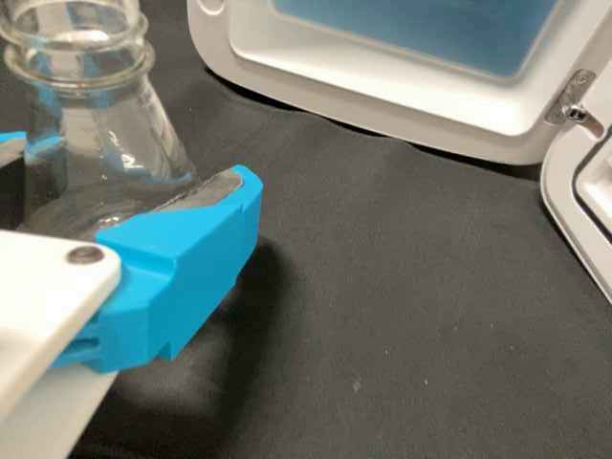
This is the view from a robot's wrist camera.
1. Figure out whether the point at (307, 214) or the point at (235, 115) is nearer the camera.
point at (307, 214)
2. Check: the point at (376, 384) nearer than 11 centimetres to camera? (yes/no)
no
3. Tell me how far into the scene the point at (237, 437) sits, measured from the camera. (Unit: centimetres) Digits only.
15.7
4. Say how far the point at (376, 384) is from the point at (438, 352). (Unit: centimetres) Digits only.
3.6
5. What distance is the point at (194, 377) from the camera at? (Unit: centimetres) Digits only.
16.9
